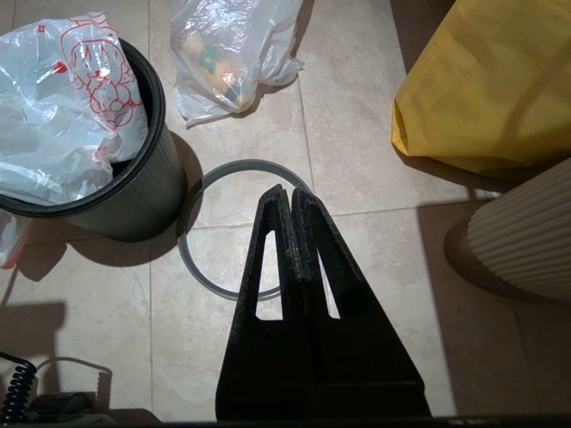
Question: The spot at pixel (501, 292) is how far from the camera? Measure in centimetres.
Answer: 62.8 cm

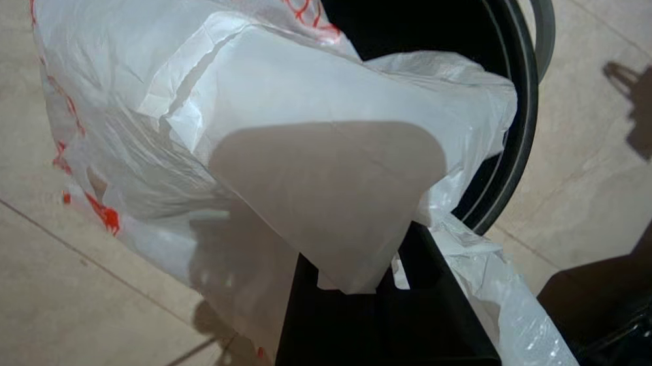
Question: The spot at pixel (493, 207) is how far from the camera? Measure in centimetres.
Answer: 26.1 cm

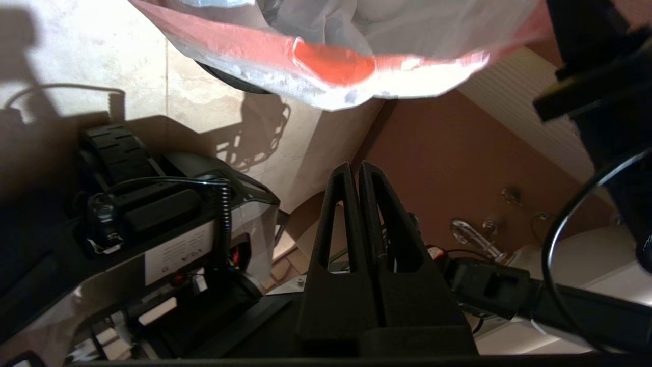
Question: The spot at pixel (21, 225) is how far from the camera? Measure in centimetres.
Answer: 43.2 cm

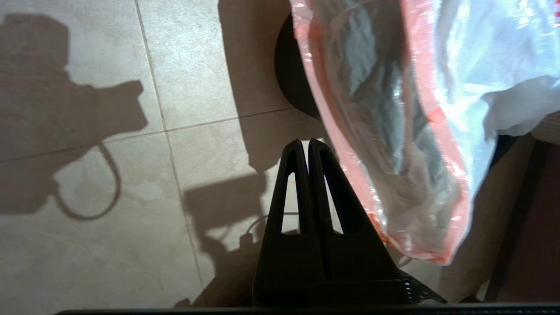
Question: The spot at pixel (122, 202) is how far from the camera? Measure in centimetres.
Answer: 42.5 cm

